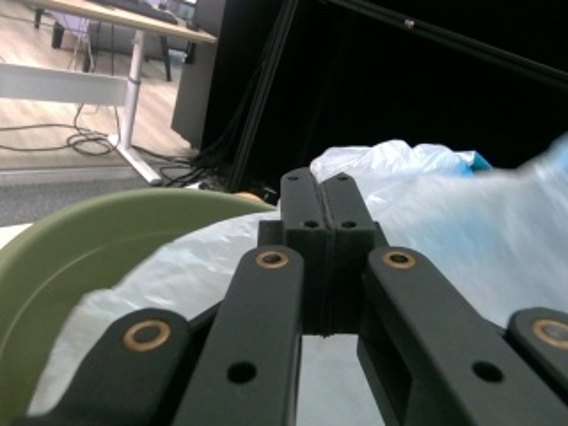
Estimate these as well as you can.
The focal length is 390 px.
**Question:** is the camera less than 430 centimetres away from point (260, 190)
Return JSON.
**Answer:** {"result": true}

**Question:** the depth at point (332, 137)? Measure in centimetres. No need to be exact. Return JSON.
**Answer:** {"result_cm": 154}

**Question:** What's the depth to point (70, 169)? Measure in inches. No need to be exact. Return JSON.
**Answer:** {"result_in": 68}

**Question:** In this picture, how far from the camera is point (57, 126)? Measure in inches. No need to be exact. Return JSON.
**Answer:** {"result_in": 80}

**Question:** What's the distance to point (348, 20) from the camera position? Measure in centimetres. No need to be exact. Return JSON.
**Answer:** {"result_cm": 136}

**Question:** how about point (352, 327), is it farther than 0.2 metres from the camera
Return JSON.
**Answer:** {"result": false}

